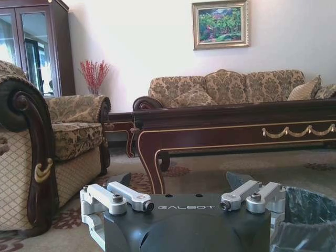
Query: camera to the point at x=11, y=157 distance pls
Answer in centimeters.
Result: 82.2cm
Query: What's the camera depth reading for the table near x=236, y=131 (centimeters)?
Result: 99.6cm
Query: What distance separates the bin near x=310, y=210 from the camera (centimeters)?
Result: 53.6cm
Query: depth of the point at x=45, y=14
Answer in centimeters.
Result: 257.8cm
